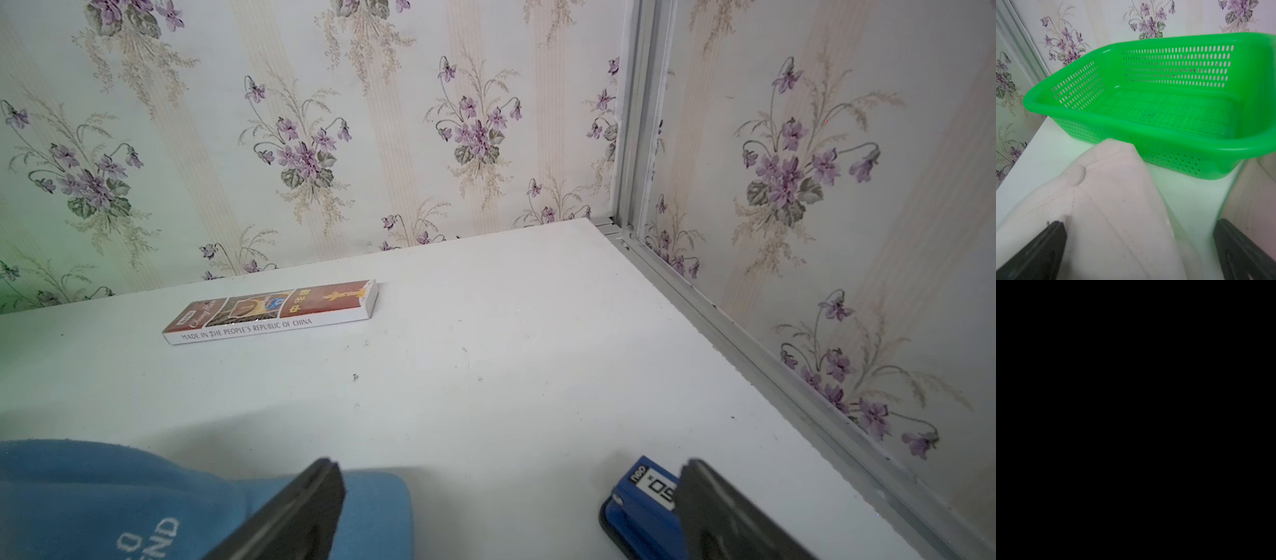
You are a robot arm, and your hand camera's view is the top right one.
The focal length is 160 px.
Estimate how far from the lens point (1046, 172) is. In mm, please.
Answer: 277 millimetres
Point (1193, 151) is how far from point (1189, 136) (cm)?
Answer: 1.2 centimetres
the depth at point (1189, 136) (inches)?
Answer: 5.1 inches
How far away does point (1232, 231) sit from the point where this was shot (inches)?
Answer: 3.2 inches
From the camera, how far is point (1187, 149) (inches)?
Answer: 5.1 inches
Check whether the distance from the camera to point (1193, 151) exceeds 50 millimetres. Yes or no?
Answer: Yes
